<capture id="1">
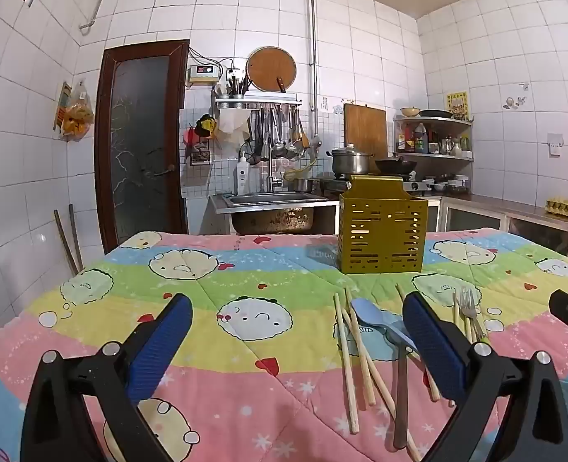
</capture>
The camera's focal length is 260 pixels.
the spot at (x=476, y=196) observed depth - 1.656 m
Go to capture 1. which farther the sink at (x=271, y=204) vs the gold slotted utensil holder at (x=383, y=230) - the sink
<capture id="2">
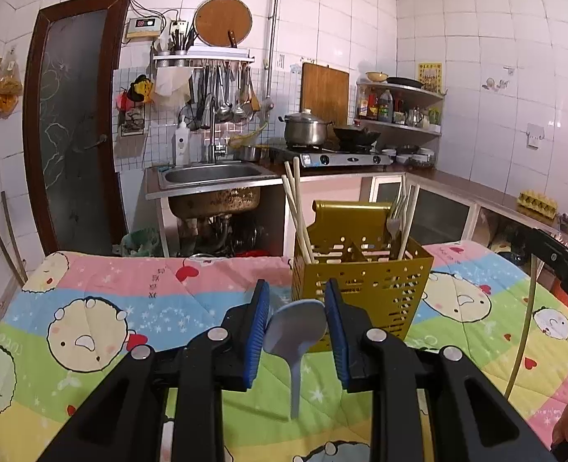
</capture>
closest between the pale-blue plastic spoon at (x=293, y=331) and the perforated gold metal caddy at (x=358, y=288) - the pale-blue plastic spoon
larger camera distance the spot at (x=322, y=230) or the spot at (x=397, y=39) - the spot at (x=397, y=39)
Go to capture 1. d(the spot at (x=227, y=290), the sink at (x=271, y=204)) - 0.856 m
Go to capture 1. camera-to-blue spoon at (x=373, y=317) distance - 0.282 m
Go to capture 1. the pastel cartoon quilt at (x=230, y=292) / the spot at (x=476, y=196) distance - 2.130 m
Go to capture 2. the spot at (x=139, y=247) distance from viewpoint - 1.277 m
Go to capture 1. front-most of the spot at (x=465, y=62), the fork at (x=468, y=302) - the fork at (x=468, y=302)
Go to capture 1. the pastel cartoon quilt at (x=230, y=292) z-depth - 0.365 m
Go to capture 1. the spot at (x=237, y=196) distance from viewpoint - 1.530 m
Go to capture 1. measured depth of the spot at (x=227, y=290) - 0.371 m
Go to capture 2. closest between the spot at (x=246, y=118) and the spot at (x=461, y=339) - the spot at (x=461, y=339)
